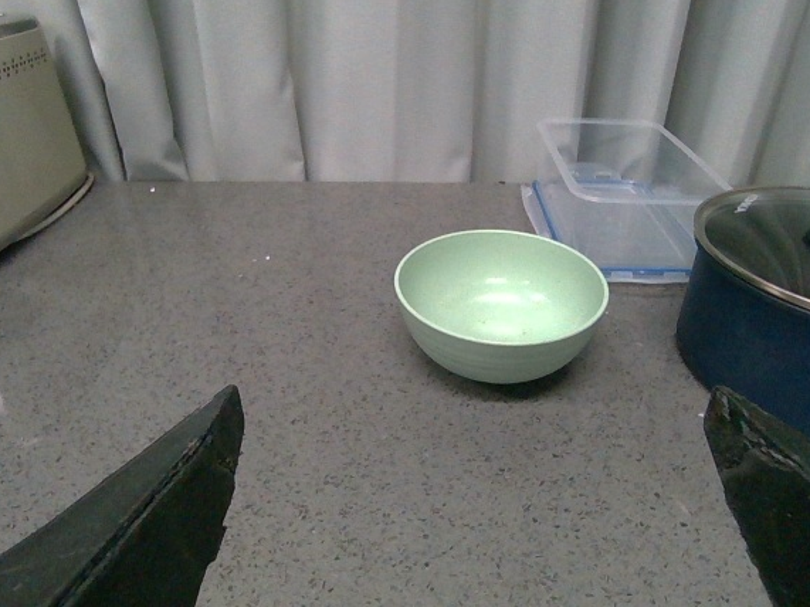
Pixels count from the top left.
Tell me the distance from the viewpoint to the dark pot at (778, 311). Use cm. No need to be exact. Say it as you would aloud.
Thirty centimetres.

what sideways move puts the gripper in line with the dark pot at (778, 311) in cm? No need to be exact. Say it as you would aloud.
Right by nineteen centimetres.

